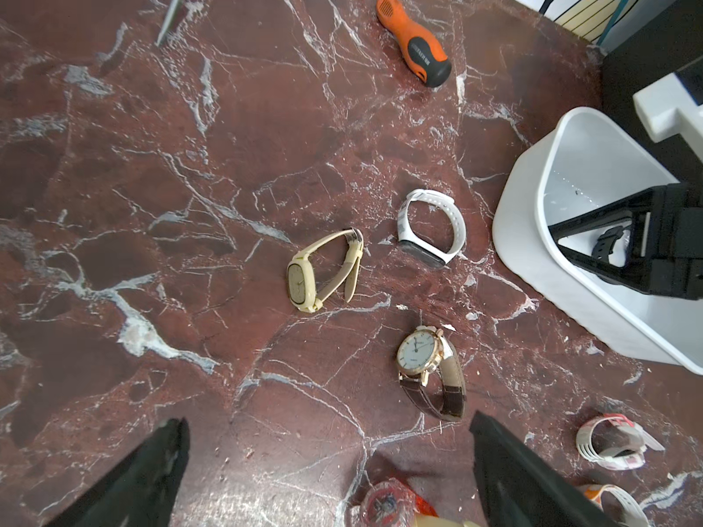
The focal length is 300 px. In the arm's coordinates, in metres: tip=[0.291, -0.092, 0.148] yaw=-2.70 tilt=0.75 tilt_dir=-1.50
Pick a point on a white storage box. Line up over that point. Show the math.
White storage box: at (524, 218)
Spot straight below the gripper: (271, 374)
Offset right in the picture: about 0.205 m
Offset up in the picture: about 0.117 m
Picture right, in the arm's axes = (cos(yaw), sin(yaw)) = (cos(-2.70), sin(-2.70)) = (-0.904, -0.427)
Picture up, in the arm's axes = (-sin(yaw), cos(yaw)) = (0.427, -0.904)
Move = offset right * picture right + offset up * picture up = 0.205 * (-0.904, -0.427) + 0.117 * (0.427, -0.904) = (-0.135, -0.193) m
New position = tip + move = (0.291, -0.092) + (-0.135, -0.193) = (0.156, -0.285) m
Distance to move = sqrt((-0.135)^2 + (-0.193)^2) = 0.236 m
Already lined up (within 0.02 m)? 0.236 >= 0.02, so no
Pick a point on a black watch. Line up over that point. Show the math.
Black watch: at (608, 239)
Spot straight below the gripper: (271, 374)
Offset right in the picture: about 0.343 m
Offset up in the picture: about 0.117 m
Picture right, in the arm's axes = (cos(yaw), sin(yaw)) = (cos(-2.70), sin(-2.70)) = (-0.904, -0.427)
Picture up, in the arm's axes = (-sin(yaw), cos(yaw)) = (0.427, -0.904)
Move = offset right * picture right + offset up * picture up = 0.343 * (-0.904, -0.427) + 0.117 * (0.427, -0.904) = (-0.260, -0.252) m
New position = tip + move = (0.291, -0.092) + (-0.260, -0.252) = (0.031, -0.344) m
Distance to move = sqrt((-0.260)^2 + (-0.252)^2) = 0.362 m
Already lined up (within 0.02 m)? 0.362 >= 0.02, so no
